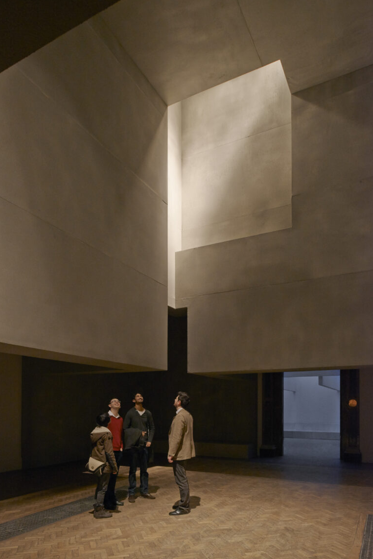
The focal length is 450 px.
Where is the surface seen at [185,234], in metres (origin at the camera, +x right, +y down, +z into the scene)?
(-0.03, -1.04, 10.30)

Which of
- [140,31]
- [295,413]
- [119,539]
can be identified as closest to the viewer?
[119,539]

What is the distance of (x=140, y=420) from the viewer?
6942 millimetres

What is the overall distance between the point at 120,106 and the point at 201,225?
321 centimetres

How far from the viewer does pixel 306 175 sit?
8.38m

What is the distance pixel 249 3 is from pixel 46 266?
5.45 meters

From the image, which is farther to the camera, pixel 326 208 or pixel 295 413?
pixel 295 413

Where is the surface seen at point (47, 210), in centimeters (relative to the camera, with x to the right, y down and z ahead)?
(-186, -92, 601)

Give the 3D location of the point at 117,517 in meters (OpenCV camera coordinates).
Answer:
(-0.88, 3.06, 5.80)

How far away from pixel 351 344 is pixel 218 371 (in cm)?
256

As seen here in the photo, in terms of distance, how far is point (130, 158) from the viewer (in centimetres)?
812

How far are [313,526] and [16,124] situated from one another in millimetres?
6129

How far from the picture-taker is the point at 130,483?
675 cm

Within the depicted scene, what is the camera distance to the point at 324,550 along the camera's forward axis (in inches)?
181

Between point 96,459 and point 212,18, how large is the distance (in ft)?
23.4

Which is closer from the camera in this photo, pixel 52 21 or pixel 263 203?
pixel 52 21

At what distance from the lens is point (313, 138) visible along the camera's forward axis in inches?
333

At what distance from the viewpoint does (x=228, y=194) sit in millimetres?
9891

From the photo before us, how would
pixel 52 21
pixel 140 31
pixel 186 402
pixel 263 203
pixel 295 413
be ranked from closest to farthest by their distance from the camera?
pixel 52 21 < pixel 186 402 < pixel 140 31 < pixel 263 203 < pixel 295 413

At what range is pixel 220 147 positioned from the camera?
402 inches

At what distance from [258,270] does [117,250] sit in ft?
9.02

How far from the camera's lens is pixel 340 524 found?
5.52 m

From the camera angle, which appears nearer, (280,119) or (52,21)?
(52,21)
